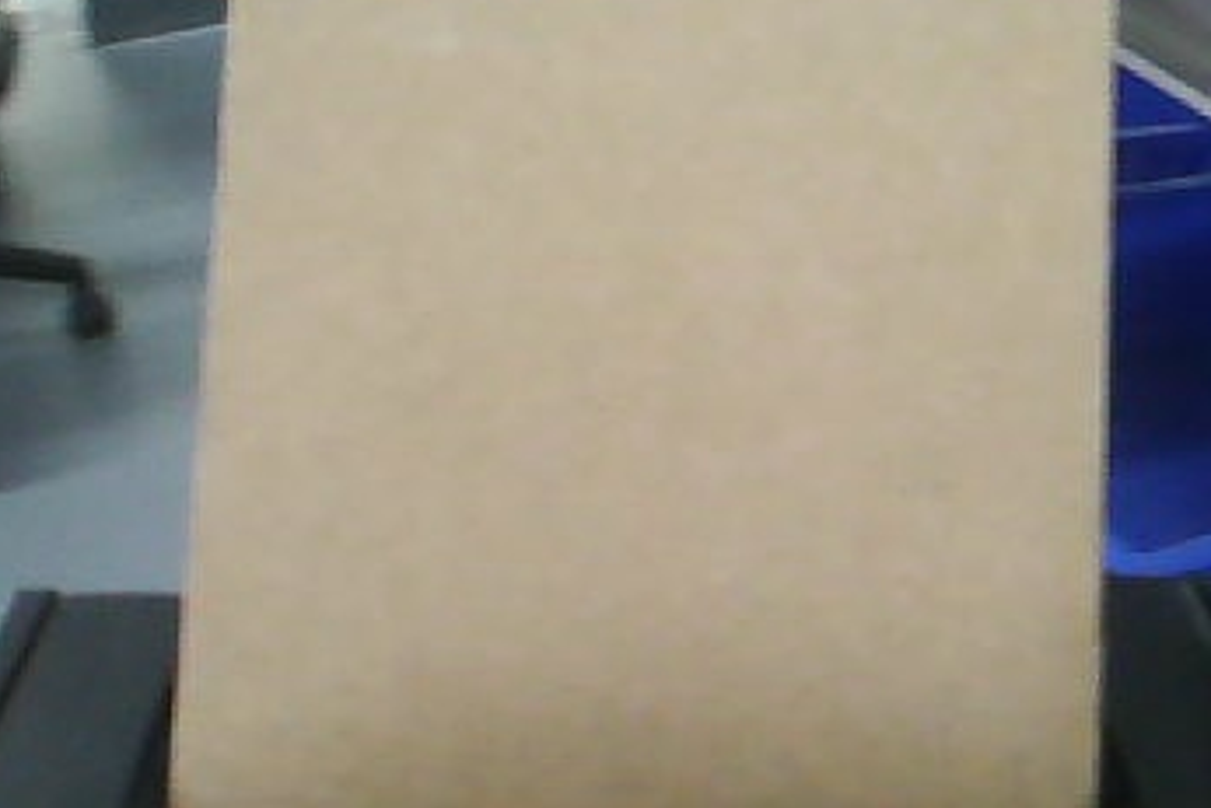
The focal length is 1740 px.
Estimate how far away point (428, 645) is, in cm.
8.5
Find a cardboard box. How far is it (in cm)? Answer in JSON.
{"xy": [656, 148], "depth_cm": 8.7}
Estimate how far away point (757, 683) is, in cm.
8.4
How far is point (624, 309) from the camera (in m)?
0.086
